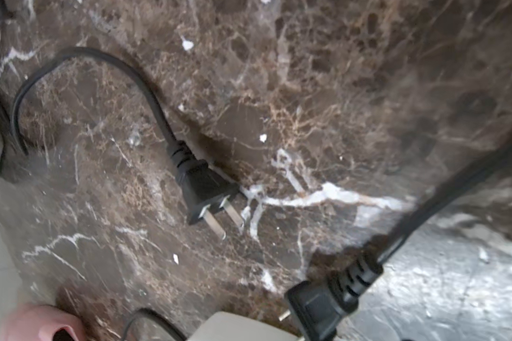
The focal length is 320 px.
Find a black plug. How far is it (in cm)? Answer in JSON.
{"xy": [208, 191], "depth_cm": 15.2}
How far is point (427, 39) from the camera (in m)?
0.097
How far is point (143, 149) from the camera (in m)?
0.204
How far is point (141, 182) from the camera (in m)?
0.218
